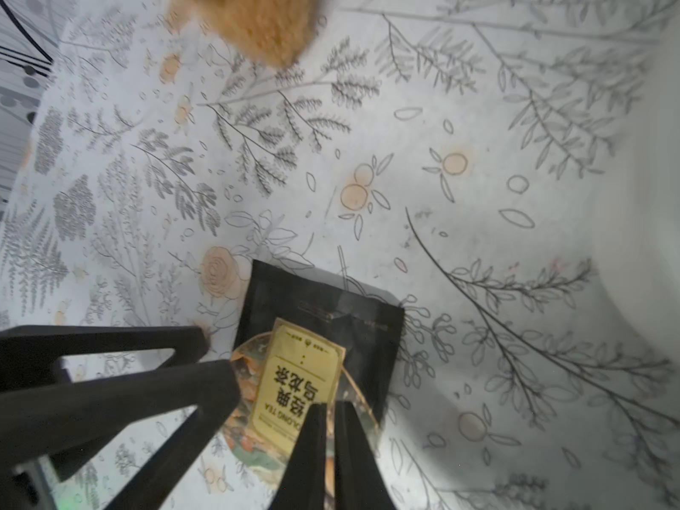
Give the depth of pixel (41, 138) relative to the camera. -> 0.27 meters
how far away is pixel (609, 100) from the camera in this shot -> 0.09 meters
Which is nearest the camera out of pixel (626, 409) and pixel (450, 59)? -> pixel (626, 409)
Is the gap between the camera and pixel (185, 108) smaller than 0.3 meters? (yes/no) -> yes
